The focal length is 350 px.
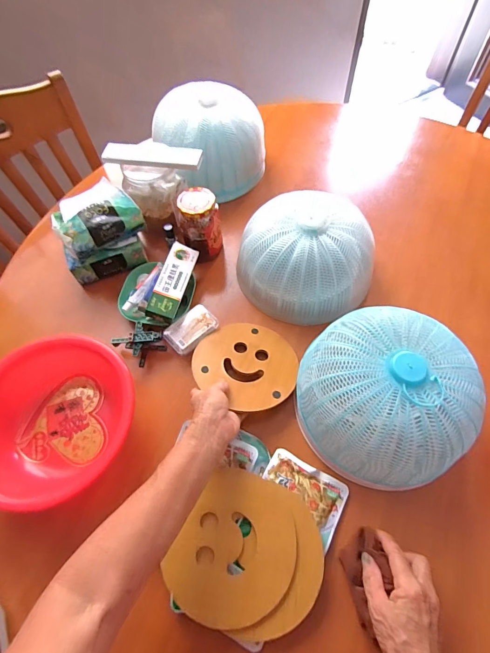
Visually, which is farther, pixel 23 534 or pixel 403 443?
pixel 23 534

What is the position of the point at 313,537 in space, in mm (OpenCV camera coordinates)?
(82, 254, 425)

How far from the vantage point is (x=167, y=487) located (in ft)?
1.192

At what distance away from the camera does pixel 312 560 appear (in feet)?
1.365

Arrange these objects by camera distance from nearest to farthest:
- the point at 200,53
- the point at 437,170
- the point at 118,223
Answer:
the point at 118,223 < the point at 437,170 < the point at 200,53

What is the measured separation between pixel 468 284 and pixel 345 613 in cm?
54.1

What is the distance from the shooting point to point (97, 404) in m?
0.549

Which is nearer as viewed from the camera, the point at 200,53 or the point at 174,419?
the point at 174,419

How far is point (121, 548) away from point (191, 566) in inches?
5.66

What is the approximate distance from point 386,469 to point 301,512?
0.380ft

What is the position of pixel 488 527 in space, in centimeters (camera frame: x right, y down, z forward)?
(31.5, 26.0, 45.6)

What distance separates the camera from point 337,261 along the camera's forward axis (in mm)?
548

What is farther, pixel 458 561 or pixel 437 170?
pixel 437 170

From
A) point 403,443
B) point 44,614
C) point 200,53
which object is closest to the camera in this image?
point 44,614

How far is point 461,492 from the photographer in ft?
1.568

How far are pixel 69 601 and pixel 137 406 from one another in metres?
0.295

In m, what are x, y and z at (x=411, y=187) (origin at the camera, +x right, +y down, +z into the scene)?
(0.362, -0.302, 0.768)

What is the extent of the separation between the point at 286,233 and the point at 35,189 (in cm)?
70.1

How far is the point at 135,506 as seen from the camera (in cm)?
34.4

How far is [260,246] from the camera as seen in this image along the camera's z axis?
572 mm

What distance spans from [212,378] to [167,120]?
0.500 meters

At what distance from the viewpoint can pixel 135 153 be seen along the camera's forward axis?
0.613 m

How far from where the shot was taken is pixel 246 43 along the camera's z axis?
2.192 m
